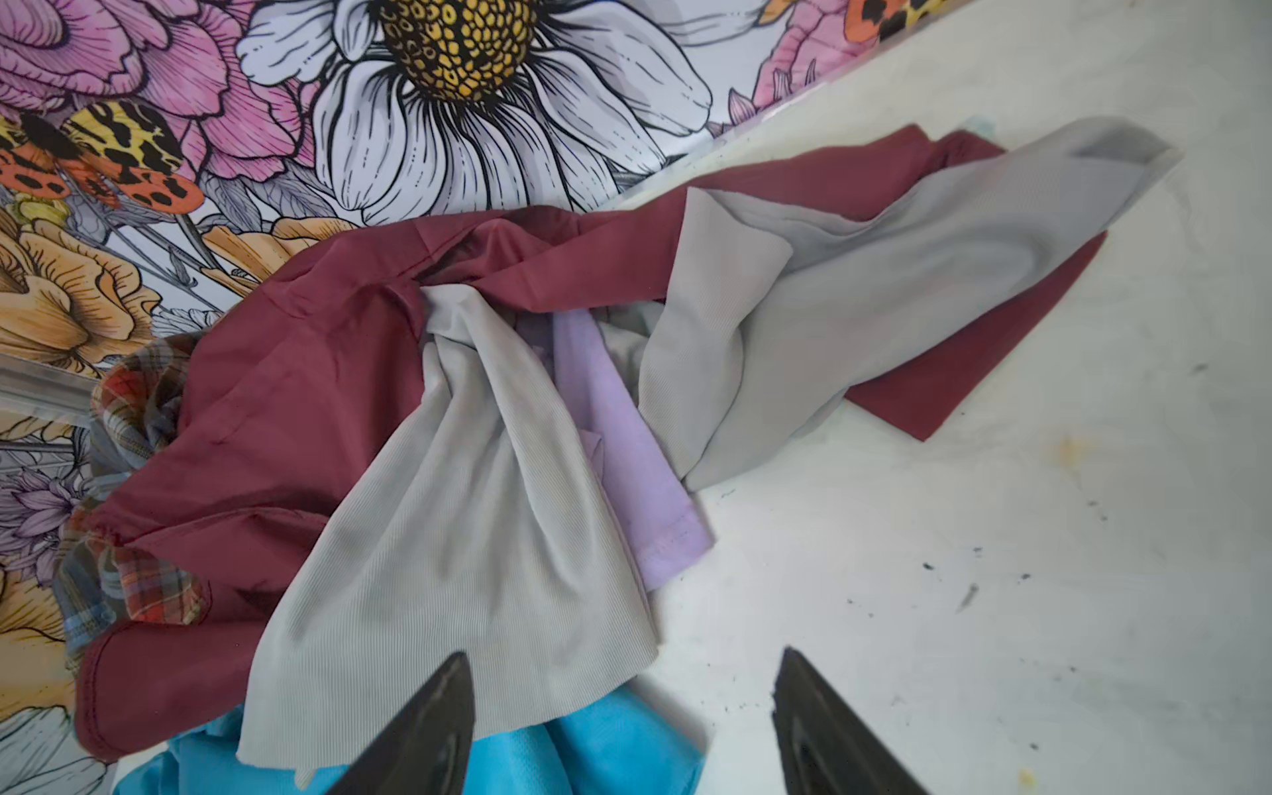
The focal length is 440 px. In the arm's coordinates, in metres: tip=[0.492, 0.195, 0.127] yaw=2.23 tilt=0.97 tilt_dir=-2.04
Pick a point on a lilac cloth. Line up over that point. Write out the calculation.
Lilac cloth: at (668, 539)
Going straight down, the gripper lands at: (763, 641)
Gap right in the image: about -0.038 m
Gap up in the image: about 0.041 m
Image right, in the arm's axes = (cos(yaw), sin(yaw)) = (cos(2.23), sin(2.23)) = (-0.612, 0.790)
Image up, in the arm's axes = (-sin(yaw), cos(yaw)) = (-0.790, -0.612)
Move = gap right * image right + gap up * image up = -0.038 * (-0.612, 0.790) + 0.041 * (-0.790, -0.612) = (-0.009, -0.055) m
Goal = tip + move = (0.492, 0.195) + (-0.009, -0.055) = (0.483, 0.140) m
Distance to move = sqrt((-0.009)^2 + (-0.055)^2) = 0.056 m
Lined up to begin with (within 0.02 m)? 0.056 >= 0.02, so no
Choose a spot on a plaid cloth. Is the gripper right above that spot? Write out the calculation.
Plaid cloth: at (112, 583)
Going straight down, the gripper lands at: (763, 641)
Gap right in the image: about -0.371 m
Gap up in the image: about 0.028 m
Image right, in the arm's axes = (cos(yaw), sin(yaw)) = (cos(2.23), sin(2.23)) = (-0.612, 0.790)
Image up, in the arm's axes = (-sin(yaw), cos(yaw)) = (-0.790, -0.612)
Move = gap right * image right + gap up * image up = -0.371 * (-0.612, 0.790) + 0.028 * (-0.790, -0.612) = (0.205, -0.310) m
Goal = tip + move = (0.492, 0.195) + (0.205, -0.310) = (0.697, -0.115) m
Distance to move = sqrt(0.205^2 + (-0.310)^2) = 0.372 m
Lined up (within 0.02 m)? 0.372 >= 0.02, so no
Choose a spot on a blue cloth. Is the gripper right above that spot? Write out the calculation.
Blue cloth: at (611, 749)
Going straight down, the gripper lands at: (763, 641)
Gap right in the image: about -0.067 m
Gap up in the image: about -0.041 m
Image right, in the arm's axes = (cos(yaw), sin(yaw)) = (cos(2.23), sin(2.23)) = (-0.612, 0.790)
Image up, in the arm's axes = (-sin(yaw), cos(yaw)) = (-0.790, -0.612)
Move = gap right * image right + gap up * image up = -0.067 * (-0.612, 0.790) + (-0.041) * (-0.790, -0.612) = (0.073, -0.028) m
Goal = tip + move = (0.492, 0.195) + (0.073, -0.028) = (0.565, 0.167) m
Distance to move = sqrt(0.073^2 + (-0.028)^2) = 0.078 m
Lined up (within 0.02 m)? 0.078 >= 0.02, so no
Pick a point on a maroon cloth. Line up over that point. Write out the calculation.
Maroon cloth: at (307, 379)
Going straight down, the gripper lands at: (763, 641)
Gap right in the image: about -0.168 m
Gap up in the image: about 0.107 m
Image right, in the arm's axes = (cos(yaw), sin(yaw)) = (cos(2.23), sin(2.23)) = (-0.612, 0.790)
Image up, in the arm's axes = (-sin(yaw), cos(yaw)) = (-0.790, -0.612)
Move = gap right * image right + gap up * image up = -0.168 * (-0.612, 0.790) + 0.107 * (-0.790, -0.612) = (0.018, -0.198) m
Goal = tip + move = (0.492, 0.195) + (0.018, -0.198) = (0.510, -0.003) m
Distance to move = sqrt(0.018^2 + (-0.198)^2) = 0.199 m
Lined up to begin with (within 0.02 m)? 0.199 >= 0.02, so no
